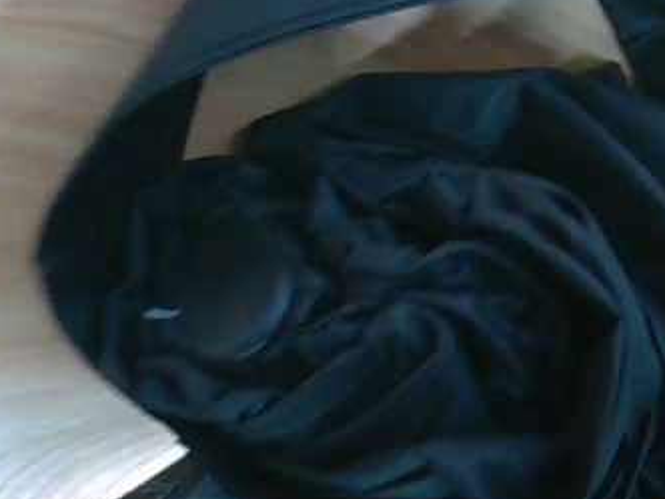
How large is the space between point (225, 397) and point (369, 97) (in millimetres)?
49

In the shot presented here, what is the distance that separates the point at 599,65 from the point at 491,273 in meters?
0.058

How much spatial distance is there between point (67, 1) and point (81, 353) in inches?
1.92

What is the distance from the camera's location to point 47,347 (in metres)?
0.135

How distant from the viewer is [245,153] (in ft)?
0.436

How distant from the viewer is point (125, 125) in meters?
0.119

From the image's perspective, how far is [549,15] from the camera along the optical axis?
146 millimetres

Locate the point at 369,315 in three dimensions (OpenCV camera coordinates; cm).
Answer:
(0.5, 0.9, 11.9)

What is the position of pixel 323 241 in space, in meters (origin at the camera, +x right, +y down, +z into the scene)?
(-0.001, -0.001, 0.123)

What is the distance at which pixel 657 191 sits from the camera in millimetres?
128

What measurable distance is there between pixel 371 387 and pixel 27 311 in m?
0.051

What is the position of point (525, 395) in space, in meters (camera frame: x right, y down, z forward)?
(0.028, 0.021, 0.121)

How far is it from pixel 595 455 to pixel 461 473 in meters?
0.020

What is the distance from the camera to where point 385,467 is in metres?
0.115

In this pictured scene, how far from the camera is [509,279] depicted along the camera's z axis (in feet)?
0.399

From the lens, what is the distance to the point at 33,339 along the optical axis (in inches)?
5.24

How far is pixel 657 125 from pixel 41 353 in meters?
0.103

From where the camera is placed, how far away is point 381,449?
11.7cm

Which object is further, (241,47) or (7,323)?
(7,323)

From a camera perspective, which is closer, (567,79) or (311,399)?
(311,399)

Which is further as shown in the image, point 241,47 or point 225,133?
point 225,133
